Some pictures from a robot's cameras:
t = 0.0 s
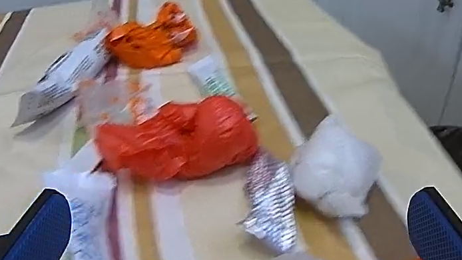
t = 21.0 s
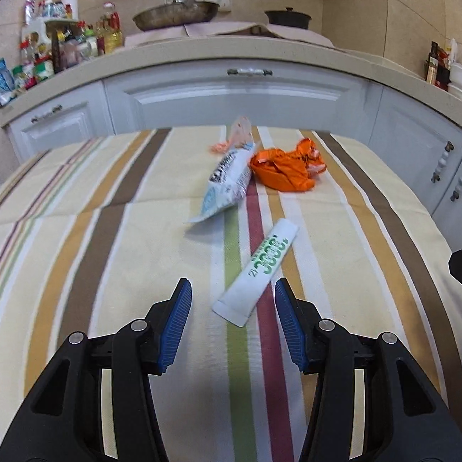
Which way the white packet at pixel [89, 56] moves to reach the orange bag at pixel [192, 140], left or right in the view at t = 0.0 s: right.
